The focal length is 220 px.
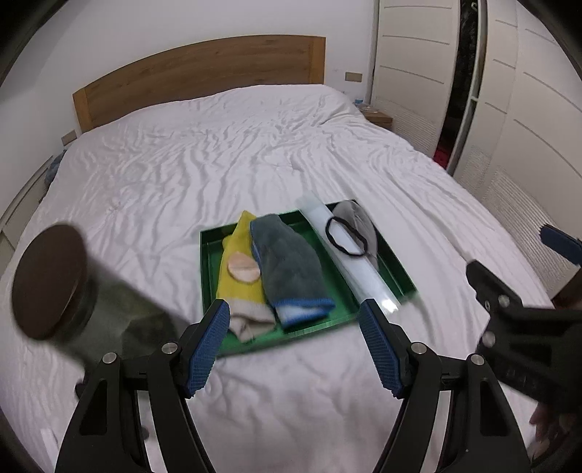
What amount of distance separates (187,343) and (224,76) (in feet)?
4.386

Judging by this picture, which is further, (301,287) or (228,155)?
(228,155)

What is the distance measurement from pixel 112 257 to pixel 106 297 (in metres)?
0.074

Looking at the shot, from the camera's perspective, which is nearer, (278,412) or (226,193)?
(278,412)

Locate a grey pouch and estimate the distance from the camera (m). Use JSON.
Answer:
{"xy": [358, 218], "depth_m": 0.332}

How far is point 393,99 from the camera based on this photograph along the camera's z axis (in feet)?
3.617

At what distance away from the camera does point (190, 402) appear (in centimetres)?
16.9

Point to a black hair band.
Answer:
(346, 237)

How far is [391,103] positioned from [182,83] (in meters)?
1.265

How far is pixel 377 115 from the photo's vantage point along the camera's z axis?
1.142 m

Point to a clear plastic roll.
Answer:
(362, 276)

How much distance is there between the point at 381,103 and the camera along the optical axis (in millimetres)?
1197

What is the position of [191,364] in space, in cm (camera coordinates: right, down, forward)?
(-3.6, 4.2, 6.4)

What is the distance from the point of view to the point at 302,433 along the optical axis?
15.9 centimetres

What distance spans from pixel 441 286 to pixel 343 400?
0.216 meters

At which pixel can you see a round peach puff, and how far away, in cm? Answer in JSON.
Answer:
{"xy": [244, 271], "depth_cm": 26.1}

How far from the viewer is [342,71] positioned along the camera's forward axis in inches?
43.91

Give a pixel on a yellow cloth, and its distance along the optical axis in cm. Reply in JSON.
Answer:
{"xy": [236, 287], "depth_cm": 24.4}

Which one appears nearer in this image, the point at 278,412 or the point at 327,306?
the point at 278,412

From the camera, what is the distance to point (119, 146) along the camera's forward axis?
0.574m

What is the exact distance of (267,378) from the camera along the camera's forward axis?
0.645 feet

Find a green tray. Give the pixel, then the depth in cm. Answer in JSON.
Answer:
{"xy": [207, 277], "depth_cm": 28.3}

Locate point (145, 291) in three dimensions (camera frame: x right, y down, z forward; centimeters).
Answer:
(-20.2, 6.4, 25.1)
